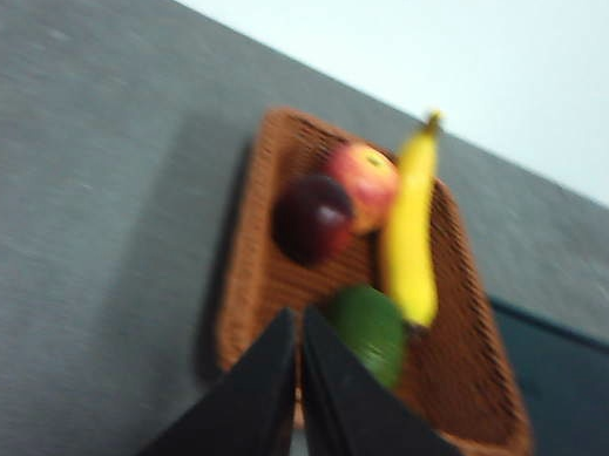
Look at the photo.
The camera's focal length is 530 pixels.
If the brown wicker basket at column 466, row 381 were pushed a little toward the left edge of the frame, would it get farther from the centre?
No.
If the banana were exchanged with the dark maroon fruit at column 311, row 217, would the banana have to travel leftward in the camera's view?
Yes.
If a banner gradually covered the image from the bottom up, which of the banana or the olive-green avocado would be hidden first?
The olive-green avocado.
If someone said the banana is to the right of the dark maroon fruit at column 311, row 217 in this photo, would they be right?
Yes.
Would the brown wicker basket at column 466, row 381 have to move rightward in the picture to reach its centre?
No.
